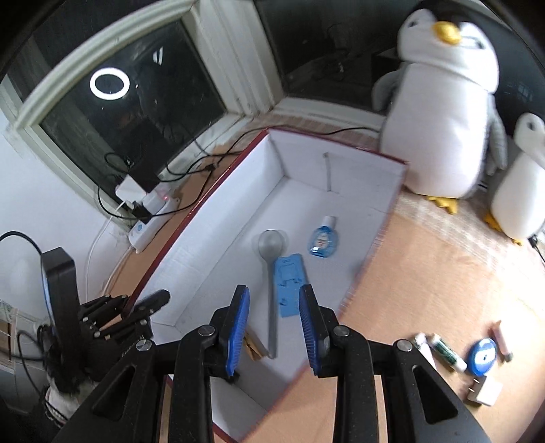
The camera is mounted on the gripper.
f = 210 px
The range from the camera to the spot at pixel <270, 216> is 0.317 meters.
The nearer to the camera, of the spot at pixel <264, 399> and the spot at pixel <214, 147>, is the spot at pixel <264, 399>.
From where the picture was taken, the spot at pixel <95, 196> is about 0.294 meters away.
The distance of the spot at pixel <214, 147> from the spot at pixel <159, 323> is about 0.393 meters.
